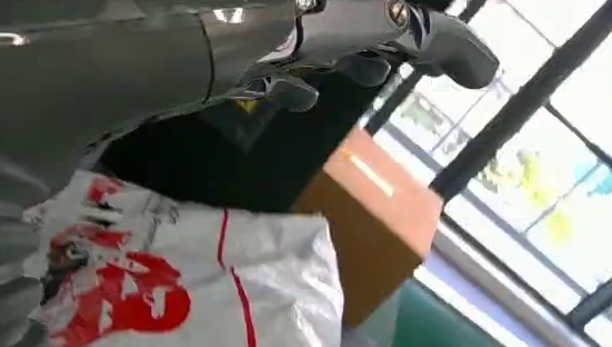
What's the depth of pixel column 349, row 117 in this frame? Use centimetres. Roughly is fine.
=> 33 centimetres
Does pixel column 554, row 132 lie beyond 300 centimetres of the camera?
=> No
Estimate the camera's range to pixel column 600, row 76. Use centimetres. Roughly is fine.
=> 199 centimetres
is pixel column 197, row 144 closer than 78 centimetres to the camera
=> Yes
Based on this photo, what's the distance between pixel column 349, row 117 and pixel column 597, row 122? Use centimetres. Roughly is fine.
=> 216 centimetres
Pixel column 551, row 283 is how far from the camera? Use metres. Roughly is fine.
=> 2.29 metres
